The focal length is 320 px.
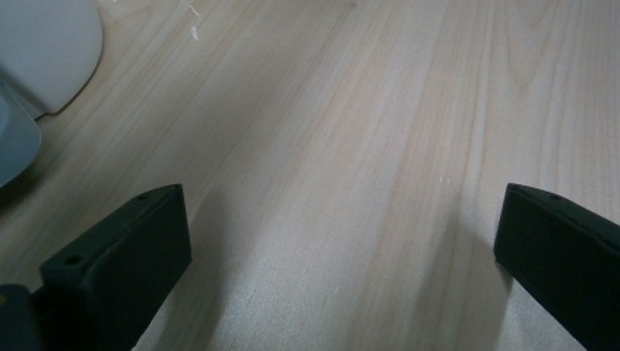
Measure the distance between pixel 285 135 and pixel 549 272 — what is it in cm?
8.7

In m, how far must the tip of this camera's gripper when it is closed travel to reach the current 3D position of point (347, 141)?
0.021

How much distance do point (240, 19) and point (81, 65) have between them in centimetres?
6.8

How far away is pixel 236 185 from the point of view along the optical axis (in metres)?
0.109

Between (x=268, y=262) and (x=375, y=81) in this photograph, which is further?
(x=375, y=81)

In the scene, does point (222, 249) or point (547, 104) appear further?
point (547, 104)

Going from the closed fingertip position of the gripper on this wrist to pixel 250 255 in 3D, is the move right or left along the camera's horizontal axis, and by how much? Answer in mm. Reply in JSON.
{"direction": "left", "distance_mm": 28}

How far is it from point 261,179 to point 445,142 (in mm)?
69

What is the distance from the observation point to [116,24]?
0.472 ft

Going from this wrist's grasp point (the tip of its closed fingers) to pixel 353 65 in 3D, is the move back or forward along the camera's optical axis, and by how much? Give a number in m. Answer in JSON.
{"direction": "forward", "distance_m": 0.020}

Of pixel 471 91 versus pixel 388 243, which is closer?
pixel 388 243

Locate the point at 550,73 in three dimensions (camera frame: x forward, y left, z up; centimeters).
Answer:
(13.2, -10.1, 4.3)

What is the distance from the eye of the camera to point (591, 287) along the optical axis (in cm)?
6.1

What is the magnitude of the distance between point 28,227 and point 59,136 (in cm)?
3.5

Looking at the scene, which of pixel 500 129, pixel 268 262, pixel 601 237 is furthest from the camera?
pixel 500 129

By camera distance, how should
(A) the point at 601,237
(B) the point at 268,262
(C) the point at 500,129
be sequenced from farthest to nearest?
(C) the point at 500,129
(B) the point at 268,262
(A) the point at 601,237

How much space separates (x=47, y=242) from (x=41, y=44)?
0.208 ft

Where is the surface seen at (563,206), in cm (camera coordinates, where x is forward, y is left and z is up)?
(6.8, -5.5, -0.7)

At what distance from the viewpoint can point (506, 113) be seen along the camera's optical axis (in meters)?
0.123

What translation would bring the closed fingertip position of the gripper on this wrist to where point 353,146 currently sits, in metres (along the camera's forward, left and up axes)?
(0.002, -0.006, 0.018)

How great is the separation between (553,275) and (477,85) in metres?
0.085

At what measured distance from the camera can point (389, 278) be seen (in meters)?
0.095

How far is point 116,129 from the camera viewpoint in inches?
4.65

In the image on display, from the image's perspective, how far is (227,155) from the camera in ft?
0.374

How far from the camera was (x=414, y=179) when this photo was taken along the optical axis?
0.361 feet

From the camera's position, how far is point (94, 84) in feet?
0.420

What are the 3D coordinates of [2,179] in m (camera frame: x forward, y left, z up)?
(0.081, 0.079, -0.001)
